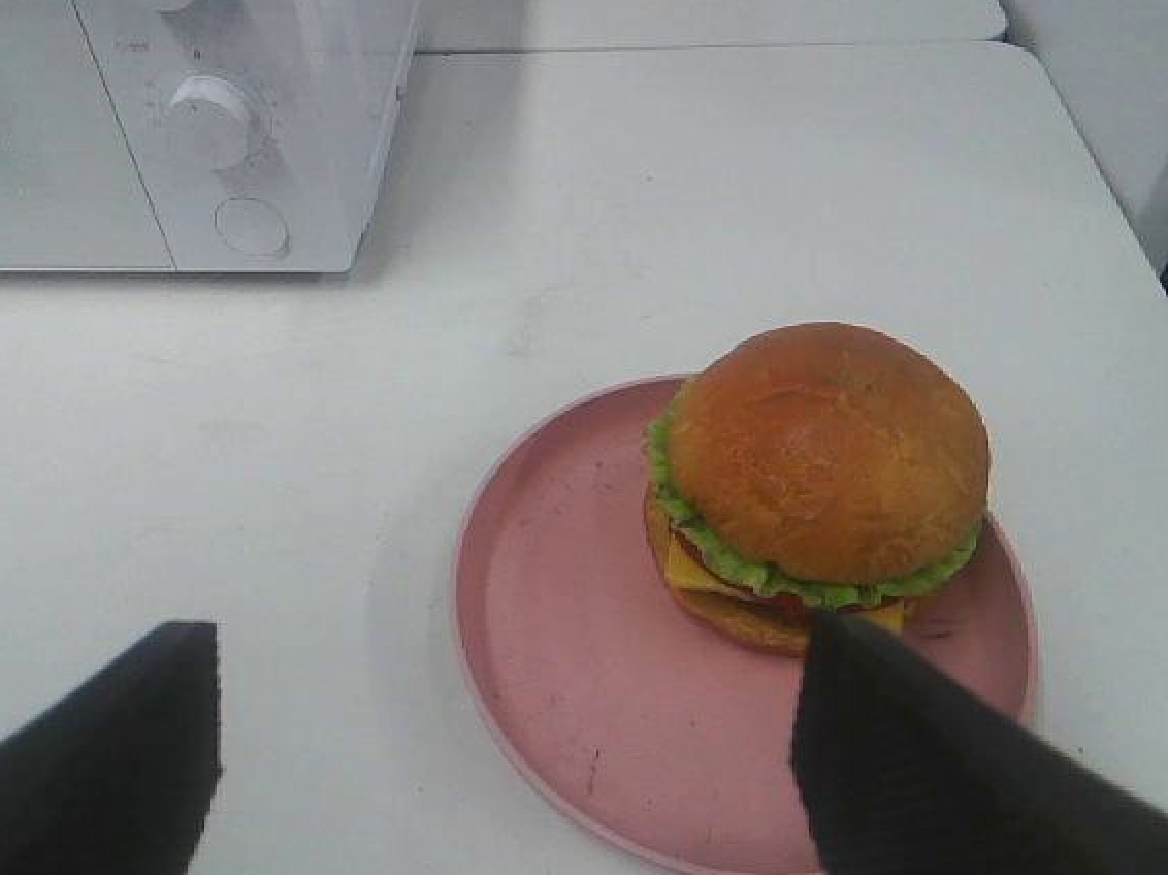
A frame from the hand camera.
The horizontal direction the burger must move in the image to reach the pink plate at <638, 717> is left.
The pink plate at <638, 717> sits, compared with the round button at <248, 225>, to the right in the photo.
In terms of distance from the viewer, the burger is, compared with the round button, closer.
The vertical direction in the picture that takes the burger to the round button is up.
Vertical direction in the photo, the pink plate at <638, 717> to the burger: up.
